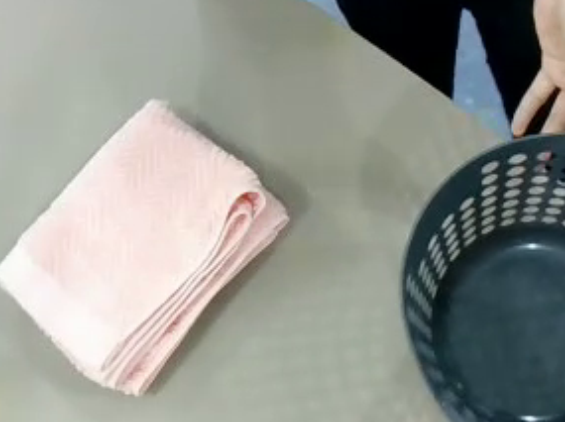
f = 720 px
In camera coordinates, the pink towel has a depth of 69.3 centimetres.
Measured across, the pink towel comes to 24.6 centimetres.
